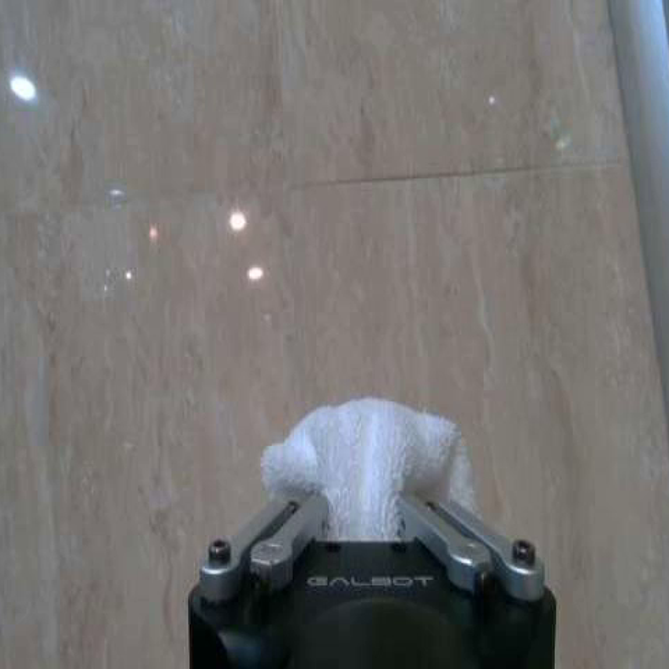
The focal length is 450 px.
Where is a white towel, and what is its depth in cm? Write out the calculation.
Position in the image: (360, 452)
Opposite edges: (271, 492), (466, 449)
Size in pixels = sqrt((466 - 271)^2 + (492 - 449)^2) = 200 px
Actual size: about 8.7 cm
Distance = focal length * actual size / size in pixels = 450 * 8.7 / 200 = 19.6 cm
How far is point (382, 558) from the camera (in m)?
0.14
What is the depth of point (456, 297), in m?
0.30
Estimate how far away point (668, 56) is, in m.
0.31
